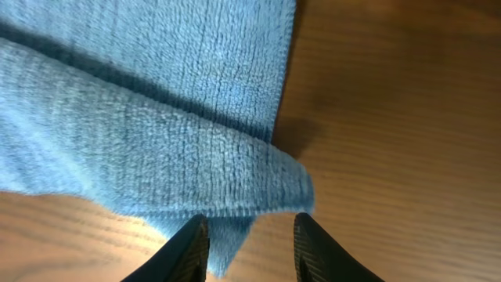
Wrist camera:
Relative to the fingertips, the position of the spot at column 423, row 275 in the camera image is lower.
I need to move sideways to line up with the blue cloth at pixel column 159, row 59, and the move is 5.2 cm left.
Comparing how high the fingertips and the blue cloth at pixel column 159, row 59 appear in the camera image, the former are lower.
